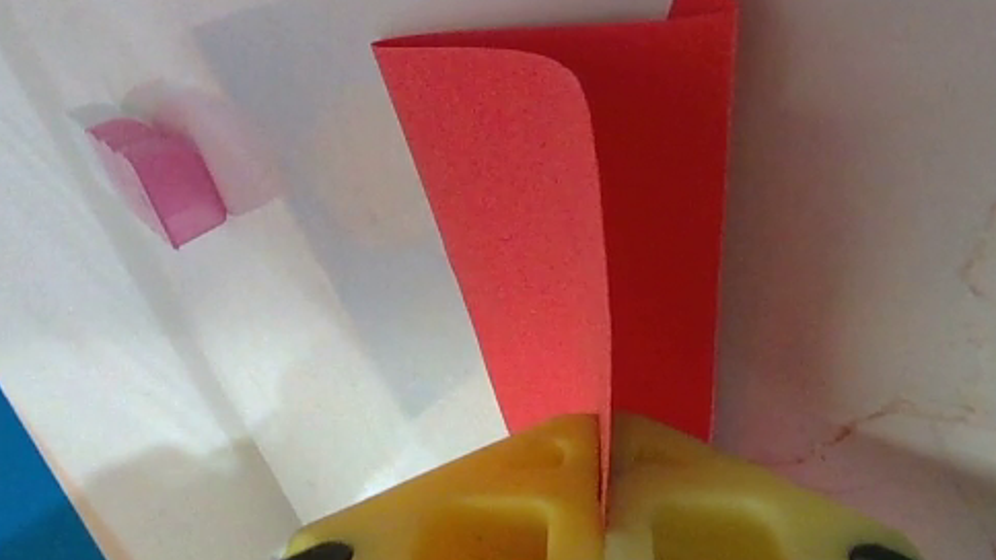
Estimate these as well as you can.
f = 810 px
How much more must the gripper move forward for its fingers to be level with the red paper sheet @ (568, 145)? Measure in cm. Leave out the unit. 2.8
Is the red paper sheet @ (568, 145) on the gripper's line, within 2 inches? yes
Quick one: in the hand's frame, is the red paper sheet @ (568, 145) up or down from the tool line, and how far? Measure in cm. up by 2.7
